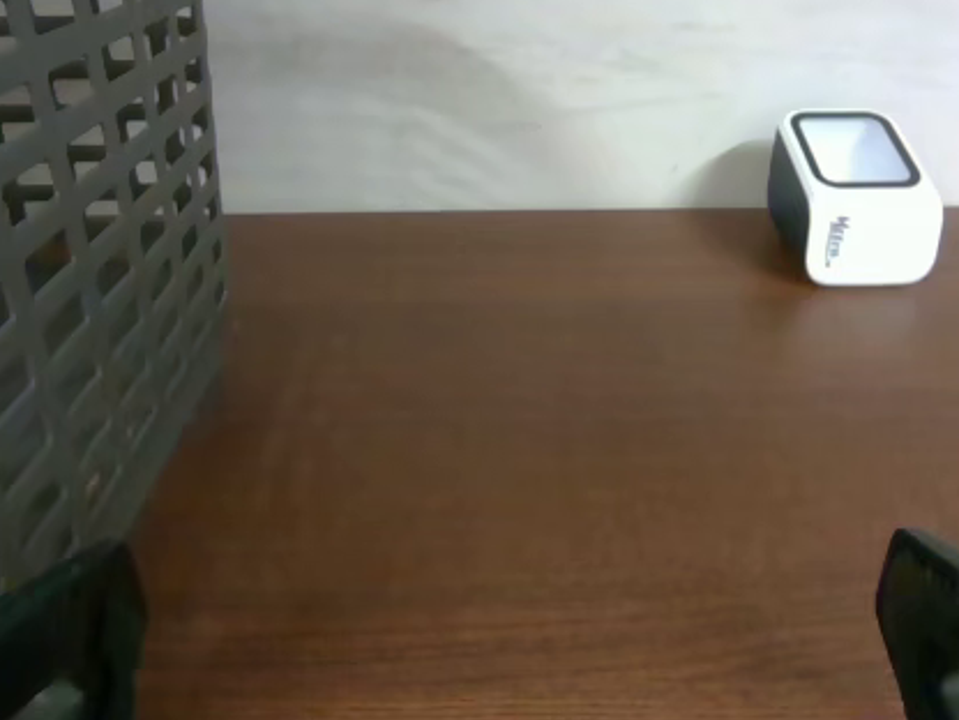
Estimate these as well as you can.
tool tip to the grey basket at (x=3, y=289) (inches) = 7.4
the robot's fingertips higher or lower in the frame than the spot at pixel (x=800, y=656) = higher
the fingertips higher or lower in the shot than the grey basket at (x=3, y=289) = lower
